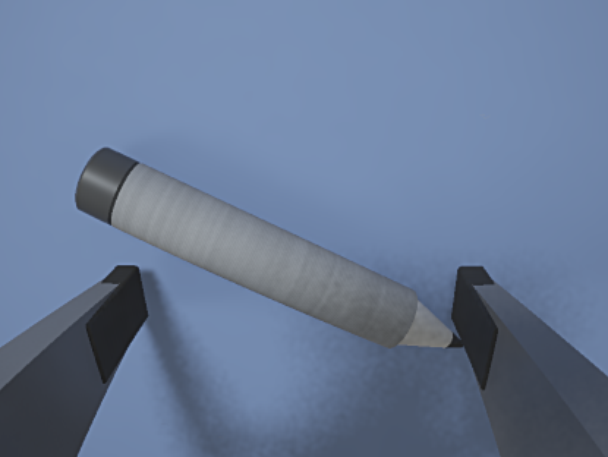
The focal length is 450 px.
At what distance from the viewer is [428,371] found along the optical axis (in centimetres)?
14.8

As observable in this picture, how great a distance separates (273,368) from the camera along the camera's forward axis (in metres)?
0.15

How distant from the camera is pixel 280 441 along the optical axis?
0.16m

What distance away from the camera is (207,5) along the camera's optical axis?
0.11m

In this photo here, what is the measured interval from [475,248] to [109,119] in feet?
0.37

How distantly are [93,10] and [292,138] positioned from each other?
68mm

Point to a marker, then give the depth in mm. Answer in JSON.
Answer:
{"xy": [254, 252], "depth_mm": 113}

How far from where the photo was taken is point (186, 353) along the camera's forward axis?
14.6 cm

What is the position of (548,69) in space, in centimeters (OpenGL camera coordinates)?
(6.9, 4.6, -11.1)

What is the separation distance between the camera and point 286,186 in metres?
0.12

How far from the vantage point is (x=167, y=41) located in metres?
0.11

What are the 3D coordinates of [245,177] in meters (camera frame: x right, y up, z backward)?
(-0.016, 0.014, -0.125)

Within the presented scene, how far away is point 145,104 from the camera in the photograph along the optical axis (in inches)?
4.62
